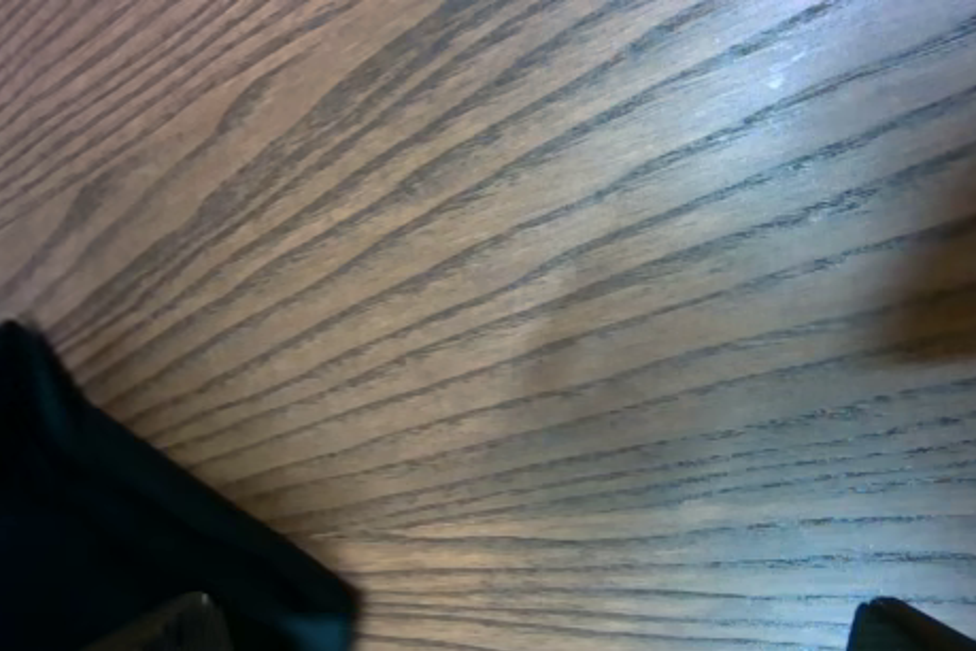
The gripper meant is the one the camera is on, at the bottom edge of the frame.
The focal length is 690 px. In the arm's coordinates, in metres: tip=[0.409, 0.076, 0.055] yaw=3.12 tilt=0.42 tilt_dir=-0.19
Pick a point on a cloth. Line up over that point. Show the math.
Cloth: at (43, 530)
Going straight down, the gripper lands at: (656, 446)
Offset right in the picture ~ -0.200 m
Offset up in the picture ~ -0.062 m
Picture right, in the arm's axes = (cos(yaw), sin(yaw)) = (cos(3.12), sin(3.12)) = (-1.000, 0.022)
Picture up, in the arm's axes = (-sin(yaw), cos(yaw)) = (-0.022, -1.000)
Move = offset right * picture right + offset up * picture up = -0.200 * (-1.000, 0.022) + (-0.062) * (-0.022, -1.000) = (0.201, 0.058) m
Target = tip + move = (0.409, 0.076) + (0.201, 0.058) = (0.610, 0.134) m
Length of the move = sqrt(0.201**2 + 0.058**2) = 0.209 m
Lined up before moving (within 0.02 m)? 0.209 >= 0.02, so no
